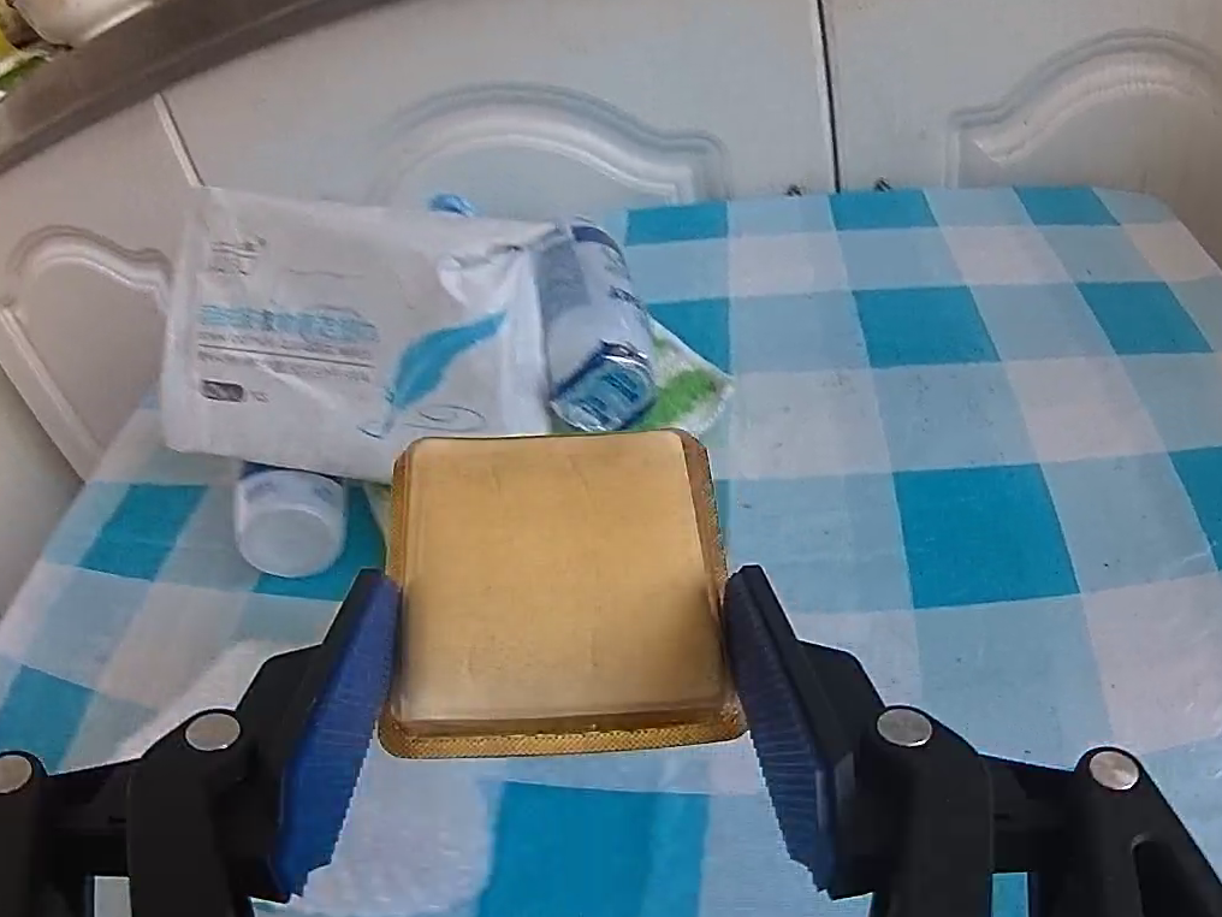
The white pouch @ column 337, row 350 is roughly 3.4 inches across.
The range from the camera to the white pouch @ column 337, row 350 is 9.1 inches.
